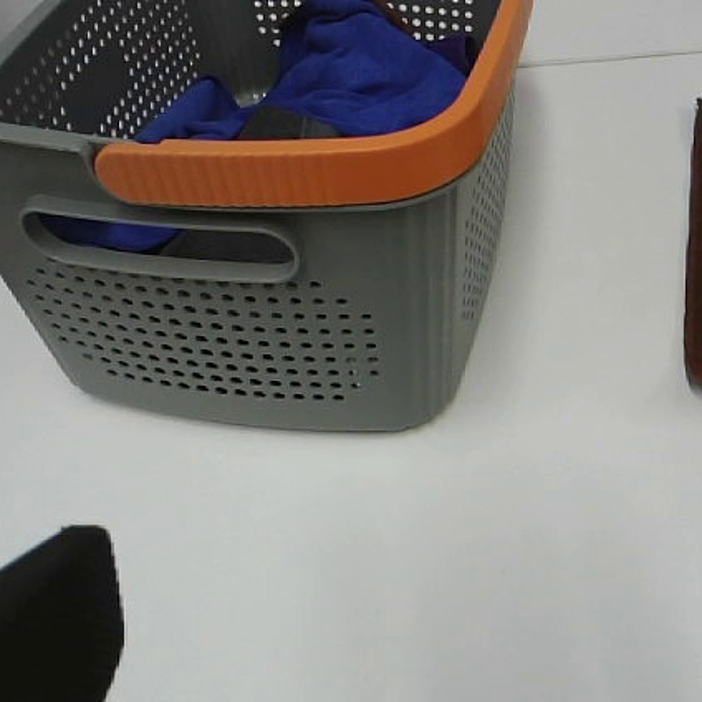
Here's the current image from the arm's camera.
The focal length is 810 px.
| the grey basket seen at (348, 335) forward separation from fingertips along the tool axis | 260 millimeters. |
| the grey basket lateral offset from jaws | Left 37 millimeters. |
